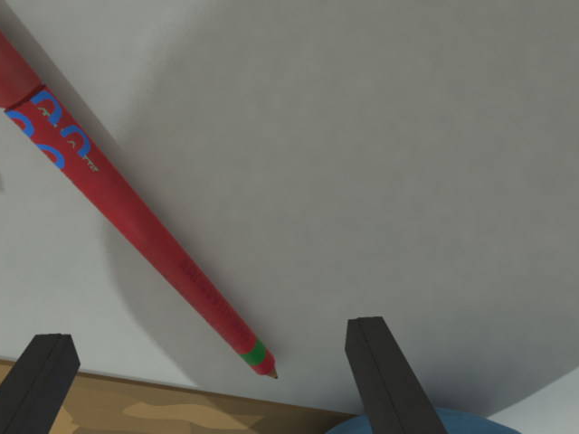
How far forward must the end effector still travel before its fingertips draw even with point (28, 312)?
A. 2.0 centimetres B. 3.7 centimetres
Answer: A
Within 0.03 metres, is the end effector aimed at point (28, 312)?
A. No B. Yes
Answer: A
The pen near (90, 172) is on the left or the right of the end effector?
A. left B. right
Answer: A
